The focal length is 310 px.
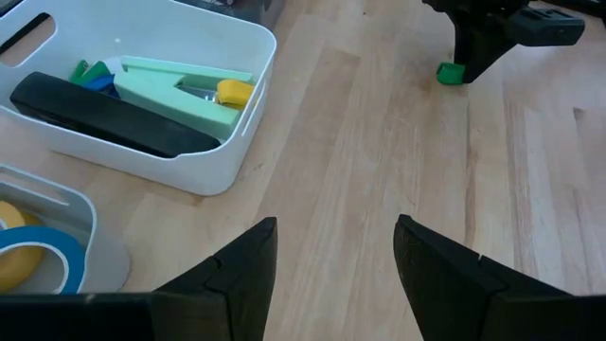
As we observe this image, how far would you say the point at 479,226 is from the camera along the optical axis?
0.941ft

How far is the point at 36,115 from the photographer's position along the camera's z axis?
22.1 centimetres

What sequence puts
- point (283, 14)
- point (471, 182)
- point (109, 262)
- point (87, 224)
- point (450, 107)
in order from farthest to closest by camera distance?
1. point (283, 14)
2. point (450, 107)
3. point (471, 182)
4. point (87, 224)
5. point (109, 262)

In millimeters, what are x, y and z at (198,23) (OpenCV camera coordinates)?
(-93, -131, 265)

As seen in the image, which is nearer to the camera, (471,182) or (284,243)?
(284,243)

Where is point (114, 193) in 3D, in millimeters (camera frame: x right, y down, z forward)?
(-159, 16, 253)

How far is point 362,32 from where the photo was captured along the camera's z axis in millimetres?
408

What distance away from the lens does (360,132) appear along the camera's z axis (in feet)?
1.06

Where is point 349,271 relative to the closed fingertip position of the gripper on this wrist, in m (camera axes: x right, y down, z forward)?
(0.026, 0.060, 0.140)

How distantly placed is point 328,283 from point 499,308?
7.76 inches

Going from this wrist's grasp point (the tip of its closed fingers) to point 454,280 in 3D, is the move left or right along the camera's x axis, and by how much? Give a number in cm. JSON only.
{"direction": "right", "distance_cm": 2.4}

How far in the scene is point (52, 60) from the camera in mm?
265

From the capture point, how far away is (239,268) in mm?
69

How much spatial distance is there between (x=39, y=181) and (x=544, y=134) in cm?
47.6

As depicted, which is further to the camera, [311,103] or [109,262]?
[311,103]

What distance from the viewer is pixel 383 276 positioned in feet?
0.82

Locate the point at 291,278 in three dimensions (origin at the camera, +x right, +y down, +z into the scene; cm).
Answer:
(-1.1, 8.2, 24.0)

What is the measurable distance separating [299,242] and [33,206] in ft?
0.64

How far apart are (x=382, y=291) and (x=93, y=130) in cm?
25.0

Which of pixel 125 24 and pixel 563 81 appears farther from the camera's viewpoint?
pixel 563 81

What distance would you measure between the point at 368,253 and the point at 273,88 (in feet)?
0.65

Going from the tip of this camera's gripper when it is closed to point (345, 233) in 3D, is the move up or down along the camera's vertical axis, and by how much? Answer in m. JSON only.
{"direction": "down", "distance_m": 0.032}

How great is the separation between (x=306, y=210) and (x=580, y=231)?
0.28m

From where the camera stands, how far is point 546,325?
0.05 m

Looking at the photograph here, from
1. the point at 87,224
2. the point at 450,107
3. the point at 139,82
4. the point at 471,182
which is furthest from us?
the point at 450,107

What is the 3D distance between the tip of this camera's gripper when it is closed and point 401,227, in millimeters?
24

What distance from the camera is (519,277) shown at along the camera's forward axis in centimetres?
6.4
